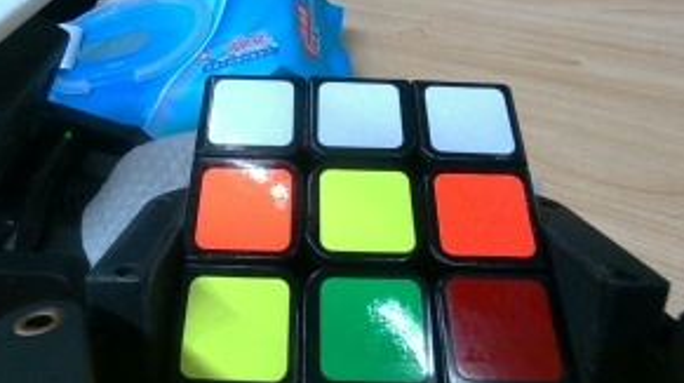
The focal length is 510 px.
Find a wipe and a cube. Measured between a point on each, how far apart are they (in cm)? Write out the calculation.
Wipe: at (123, 196), depth ≈ 14.2 cm
Cube: at (363, 236), depth ≈ 8.3 cm
Offset in the image plane ≈ 5.9 cm
Depth offset = 14.2 - 8.3 = 5.9 cm
Distance = √(offset in the image plane² + depth offset²) = √(5.9² + 5.9²) = 8.3 cm
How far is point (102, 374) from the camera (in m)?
0.070
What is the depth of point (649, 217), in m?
0.200
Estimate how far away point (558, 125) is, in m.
0.244
